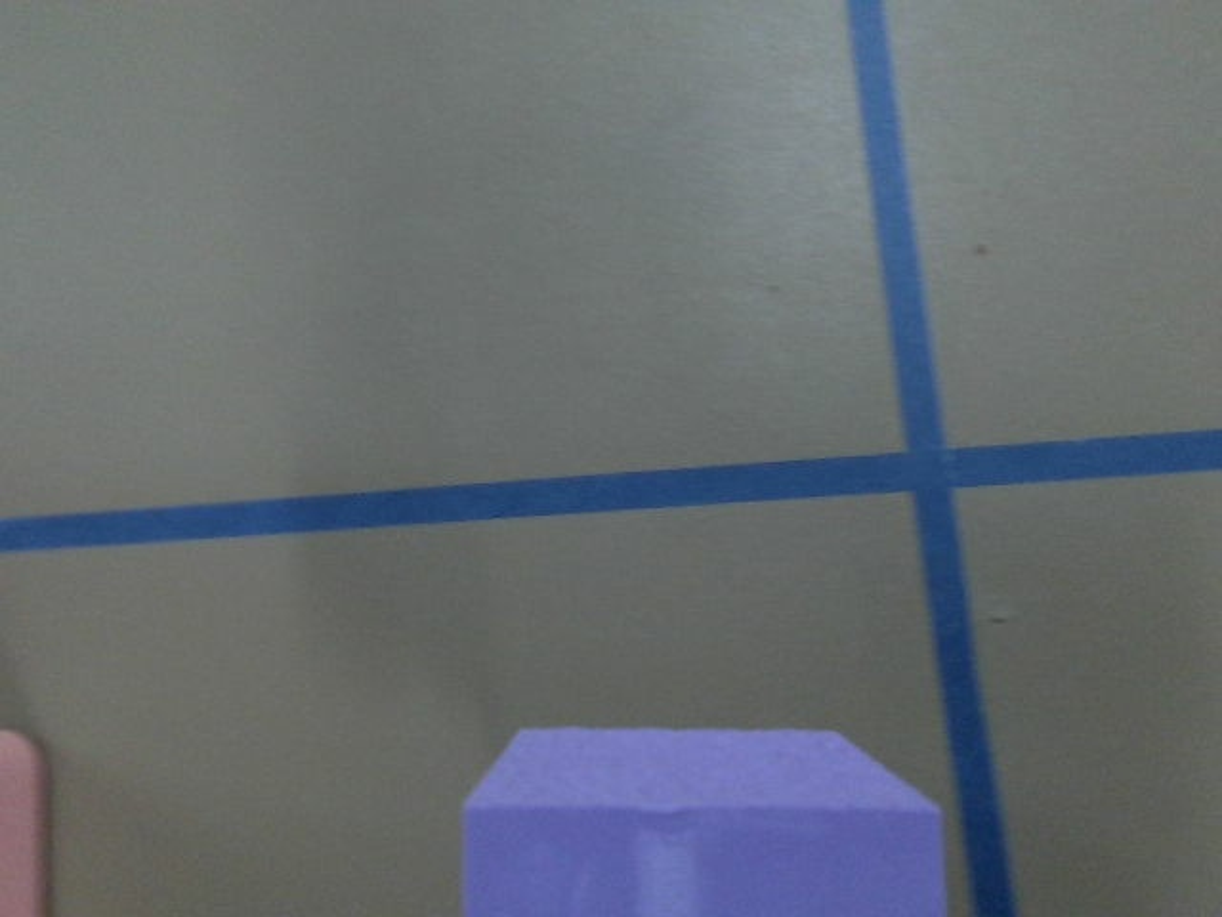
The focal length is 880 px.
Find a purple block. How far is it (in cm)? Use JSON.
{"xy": [592, 822], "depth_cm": 10.4}
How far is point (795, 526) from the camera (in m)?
0.232
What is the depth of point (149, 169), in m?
0.276
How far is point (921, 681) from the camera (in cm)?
22.2
